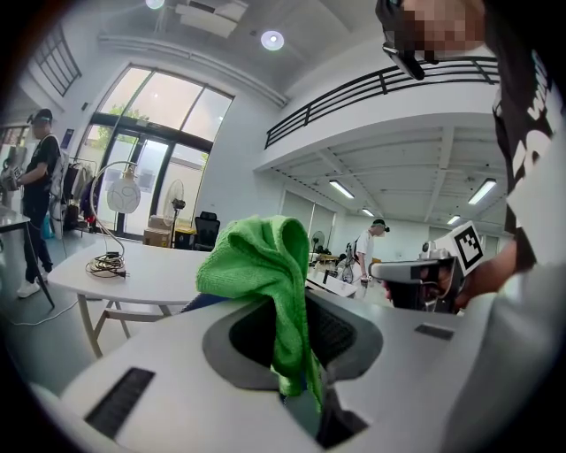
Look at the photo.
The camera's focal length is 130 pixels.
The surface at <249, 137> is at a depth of 328 cm.
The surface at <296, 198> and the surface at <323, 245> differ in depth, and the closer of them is the surface at <296, 198>.
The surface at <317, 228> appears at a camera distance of 555 cm.
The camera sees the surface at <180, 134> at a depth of 234 cm.
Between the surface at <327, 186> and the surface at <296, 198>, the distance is 116 cm.
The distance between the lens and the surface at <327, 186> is 425 cm.
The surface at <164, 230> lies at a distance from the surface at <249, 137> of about 313 cm.
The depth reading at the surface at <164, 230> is 212 cm.
